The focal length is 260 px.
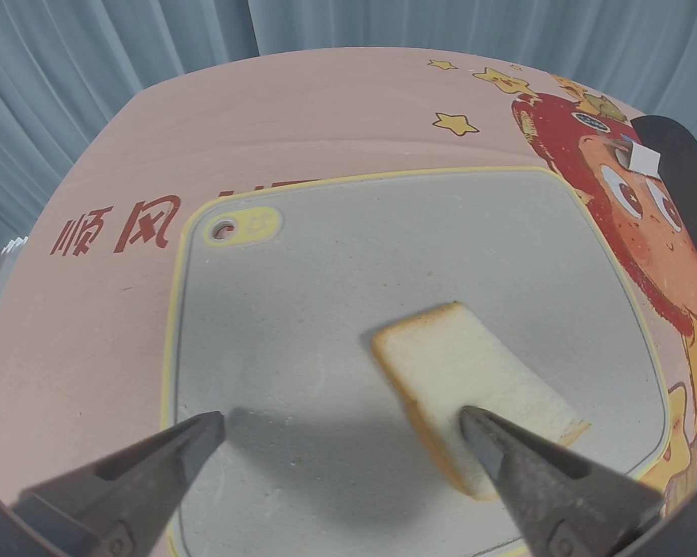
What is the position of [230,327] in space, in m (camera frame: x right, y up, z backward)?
(-0.053, -0.022, -0.110)

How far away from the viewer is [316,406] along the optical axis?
0.309 ft

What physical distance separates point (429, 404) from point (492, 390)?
25mm

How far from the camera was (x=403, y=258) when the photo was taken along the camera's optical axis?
12.5cm

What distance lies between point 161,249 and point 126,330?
52 mm

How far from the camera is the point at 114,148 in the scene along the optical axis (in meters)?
0.211

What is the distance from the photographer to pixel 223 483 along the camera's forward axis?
79mm

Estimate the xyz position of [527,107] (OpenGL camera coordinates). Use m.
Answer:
(0.189, 0.180, -0.218)

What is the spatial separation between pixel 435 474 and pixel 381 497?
0.022 metres

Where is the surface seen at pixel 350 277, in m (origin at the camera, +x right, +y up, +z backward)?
(0.001, 0.001, -0.121)

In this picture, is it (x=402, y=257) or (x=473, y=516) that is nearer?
(x=473, y=516)

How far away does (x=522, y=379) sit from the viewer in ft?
0.295

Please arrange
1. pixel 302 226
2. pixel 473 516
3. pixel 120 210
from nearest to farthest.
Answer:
pixel 473 516, pixel 302 226, pixel 120 210

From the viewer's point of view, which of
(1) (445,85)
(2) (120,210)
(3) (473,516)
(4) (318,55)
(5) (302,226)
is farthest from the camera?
(4) (318,55)

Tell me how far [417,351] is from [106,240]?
0.691 ft

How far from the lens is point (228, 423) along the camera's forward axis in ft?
0.298

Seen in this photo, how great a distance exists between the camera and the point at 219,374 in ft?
0.329

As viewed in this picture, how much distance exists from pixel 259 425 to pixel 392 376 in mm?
55

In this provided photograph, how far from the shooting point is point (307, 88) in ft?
0.748

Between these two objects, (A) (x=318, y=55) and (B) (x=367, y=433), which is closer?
(B) (x=367, y=433)

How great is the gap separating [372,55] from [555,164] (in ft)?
0.855

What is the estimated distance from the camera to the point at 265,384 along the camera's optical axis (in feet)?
0.323

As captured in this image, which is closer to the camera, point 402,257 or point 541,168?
point 402,257
